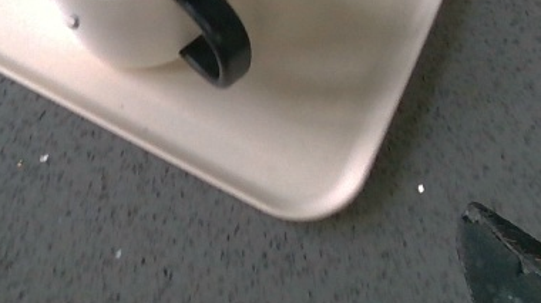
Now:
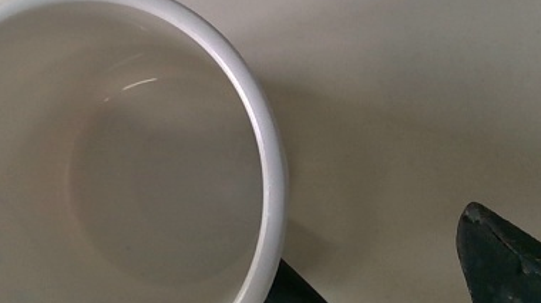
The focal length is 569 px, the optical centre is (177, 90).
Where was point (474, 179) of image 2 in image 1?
[332, 26]
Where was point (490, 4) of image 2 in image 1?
out of view
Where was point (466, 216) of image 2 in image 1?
on the gripper
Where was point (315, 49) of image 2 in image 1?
out of view
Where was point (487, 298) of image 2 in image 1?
on the gripper
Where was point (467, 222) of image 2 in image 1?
on the gripper
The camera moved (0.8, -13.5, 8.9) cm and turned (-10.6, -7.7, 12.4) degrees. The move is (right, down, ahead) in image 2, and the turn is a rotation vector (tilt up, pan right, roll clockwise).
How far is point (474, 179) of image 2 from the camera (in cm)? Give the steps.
In image 1: (332, 26)
Lens distortion: small
Corrected for the turn = (332, 26) rotated by (10.6, 7.7, -12.4) degrees = (395, -134)
Parallax in y = -134 - 179 = -313 px
Pixels from centre = -134 - 90 = -224 px
Depth = (focal length * move down - pixels from centre * move ahead) / parallax = (569 * (-13.5) - (-224) * 8.9) / (-313) = (-7681.5 - (-1993.6)) / (-313) = -5687.9 / (-313) = 18.2 cm
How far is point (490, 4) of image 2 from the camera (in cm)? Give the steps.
In image 1: out of view, so can't triangulate
Estimated depth ~ 18.9 cm
